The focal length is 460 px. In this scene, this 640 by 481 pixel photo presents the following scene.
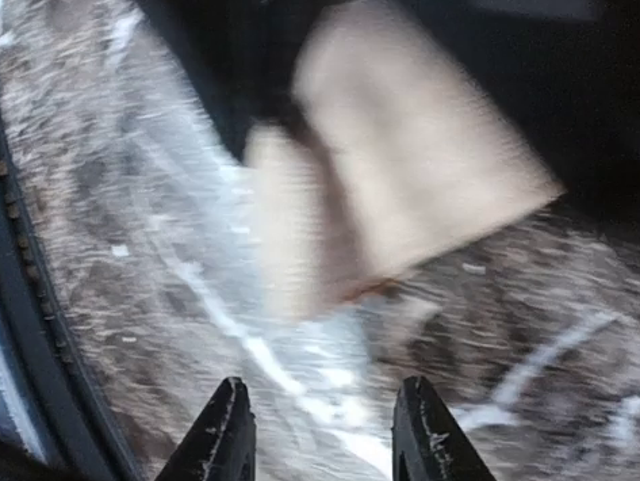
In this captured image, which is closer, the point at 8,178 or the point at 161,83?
the point at 161,83

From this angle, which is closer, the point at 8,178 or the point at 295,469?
the point at 295,469

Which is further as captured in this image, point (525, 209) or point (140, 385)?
point (140, 385)

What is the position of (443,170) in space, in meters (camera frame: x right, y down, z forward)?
(0.034, -0.019, 0.122)

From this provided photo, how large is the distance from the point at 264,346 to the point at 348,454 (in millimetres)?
45

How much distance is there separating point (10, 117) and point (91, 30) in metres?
0.063

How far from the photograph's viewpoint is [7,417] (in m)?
0.187

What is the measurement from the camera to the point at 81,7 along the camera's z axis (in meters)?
0.173

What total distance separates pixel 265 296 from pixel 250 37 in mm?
85

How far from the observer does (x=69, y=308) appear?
0.572 ft

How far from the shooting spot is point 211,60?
8.3 cm

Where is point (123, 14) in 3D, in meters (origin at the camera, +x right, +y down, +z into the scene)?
(-0.082, -0.093, 0.165)

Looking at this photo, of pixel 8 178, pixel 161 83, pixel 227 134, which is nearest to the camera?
pixel 227 134

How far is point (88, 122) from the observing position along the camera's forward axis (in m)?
0.170

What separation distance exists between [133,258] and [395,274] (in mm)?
96

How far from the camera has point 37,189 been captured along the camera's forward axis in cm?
18.0

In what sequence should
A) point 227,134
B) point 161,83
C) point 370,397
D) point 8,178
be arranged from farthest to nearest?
point 8,178 > point 161,83 > point 370,397 > point 227,134

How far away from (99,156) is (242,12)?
0.382ft

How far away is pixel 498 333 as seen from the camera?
12.6 centimetres

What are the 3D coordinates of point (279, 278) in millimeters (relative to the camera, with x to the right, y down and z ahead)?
(-12, 12, 142)

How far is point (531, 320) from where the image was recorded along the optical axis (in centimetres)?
12.3

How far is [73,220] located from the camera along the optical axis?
0.172 meters

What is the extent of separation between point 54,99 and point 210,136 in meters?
0.088
